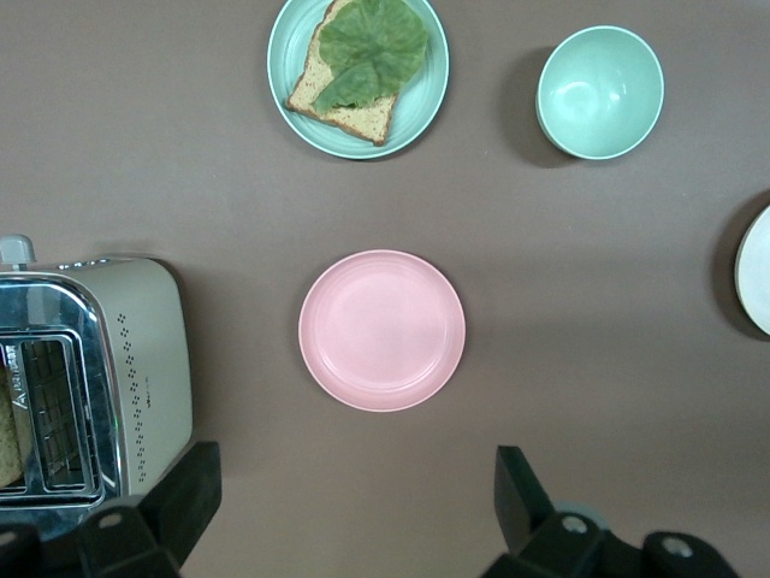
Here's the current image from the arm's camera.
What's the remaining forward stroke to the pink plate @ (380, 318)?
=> Approx. 40.6 cm.
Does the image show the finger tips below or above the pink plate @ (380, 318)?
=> Below.
